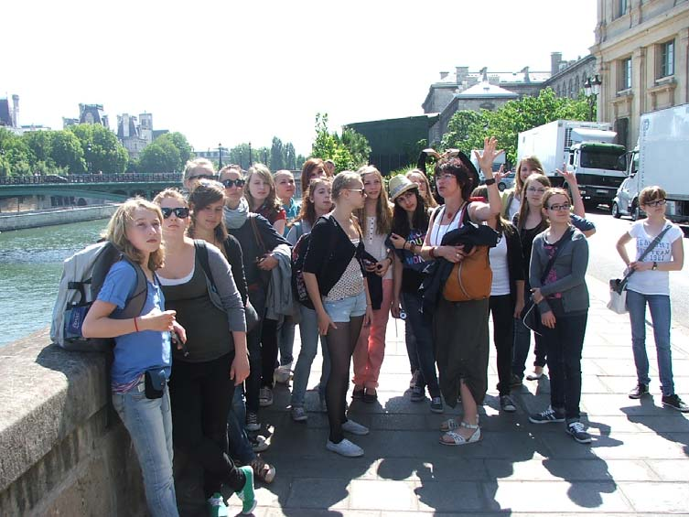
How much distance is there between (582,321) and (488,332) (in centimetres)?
68

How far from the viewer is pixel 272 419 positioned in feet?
15.3

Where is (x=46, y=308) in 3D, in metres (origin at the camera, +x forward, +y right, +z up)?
(29.23, -13.54, -2.28)

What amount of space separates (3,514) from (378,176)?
11.0ft

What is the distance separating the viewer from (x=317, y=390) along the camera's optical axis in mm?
5336

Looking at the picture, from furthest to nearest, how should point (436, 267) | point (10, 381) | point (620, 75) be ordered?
point (620, 75), point (436, 267), point (10, 381)

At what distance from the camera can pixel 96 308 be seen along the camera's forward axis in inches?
100

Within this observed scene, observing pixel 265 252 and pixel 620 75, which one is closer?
pixel 265 252

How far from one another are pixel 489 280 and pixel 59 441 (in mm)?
2695

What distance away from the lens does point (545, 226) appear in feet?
16.6

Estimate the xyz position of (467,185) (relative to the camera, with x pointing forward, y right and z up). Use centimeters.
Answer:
(421, 80, 48)

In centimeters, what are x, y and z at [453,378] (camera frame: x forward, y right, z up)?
(419, 71, -78)

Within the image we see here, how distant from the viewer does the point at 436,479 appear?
367 centimetres

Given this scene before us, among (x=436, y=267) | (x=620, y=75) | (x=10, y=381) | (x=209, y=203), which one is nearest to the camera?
(x=10, y=381)

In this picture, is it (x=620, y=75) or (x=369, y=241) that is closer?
(x=369, y=241)

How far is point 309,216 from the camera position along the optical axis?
5.13 m

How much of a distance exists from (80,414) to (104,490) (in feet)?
1.46

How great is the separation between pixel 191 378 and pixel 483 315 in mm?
1926

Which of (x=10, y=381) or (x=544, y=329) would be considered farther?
(x=544, y=329)

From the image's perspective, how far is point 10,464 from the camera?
200 centimetres

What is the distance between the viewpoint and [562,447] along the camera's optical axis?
4.07m

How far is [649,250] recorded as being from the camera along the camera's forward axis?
4898 millimetres

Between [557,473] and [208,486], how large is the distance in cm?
197
